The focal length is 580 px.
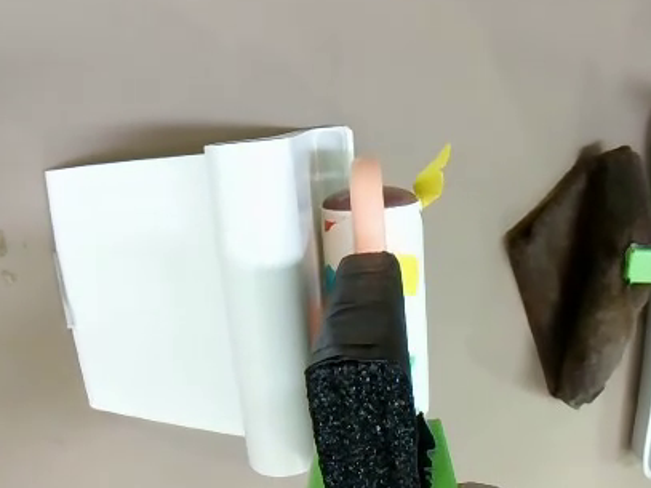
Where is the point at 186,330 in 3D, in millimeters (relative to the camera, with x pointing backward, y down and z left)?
(-196, 29, 49)

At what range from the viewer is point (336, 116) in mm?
275

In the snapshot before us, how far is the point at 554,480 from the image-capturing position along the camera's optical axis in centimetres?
42.5

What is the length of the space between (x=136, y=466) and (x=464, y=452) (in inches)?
8.55

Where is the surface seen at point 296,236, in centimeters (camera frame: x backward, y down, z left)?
(-16.9, -0.2, 0.8)

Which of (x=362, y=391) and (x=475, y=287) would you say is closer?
(x=362, y=391)

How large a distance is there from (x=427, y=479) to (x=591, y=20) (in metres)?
0.368

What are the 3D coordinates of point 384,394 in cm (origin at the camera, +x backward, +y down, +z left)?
(-9.9, 2.6, -1.0)

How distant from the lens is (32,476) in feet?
0.727

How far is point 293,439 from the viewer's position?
176mm

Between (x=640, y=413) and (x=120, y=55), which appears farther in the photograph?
(x=640, y=413)

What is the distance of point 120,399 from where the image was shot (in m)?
0.222

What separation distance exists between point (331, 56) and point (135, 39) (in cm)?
9.4

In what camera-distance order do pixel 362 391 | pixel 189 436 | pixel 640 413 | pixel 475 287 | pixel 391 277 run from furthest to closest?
pixel 640 413 → pixel 475 287 → pixel 189 436 → pixel 391 277 → pixel 362 391

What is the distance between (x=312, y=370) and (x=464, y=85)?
9.95 inches

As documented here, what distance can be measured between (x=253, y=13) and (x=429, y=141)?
0.116 metres

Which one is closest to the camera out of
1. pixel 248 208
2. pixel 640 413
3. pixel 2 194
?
pixel 248 208

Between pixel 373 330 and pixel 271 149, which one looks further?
pixel 271 149

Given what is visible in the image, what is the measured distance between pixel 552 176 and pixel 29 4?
31.6 cm

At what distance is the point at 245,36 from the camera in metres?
0.246

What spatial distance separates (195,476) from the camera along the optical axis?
10.34 inches

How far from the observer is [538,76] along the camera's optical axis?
0.342m

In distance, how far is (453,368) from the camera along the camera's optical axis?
13.35 inches
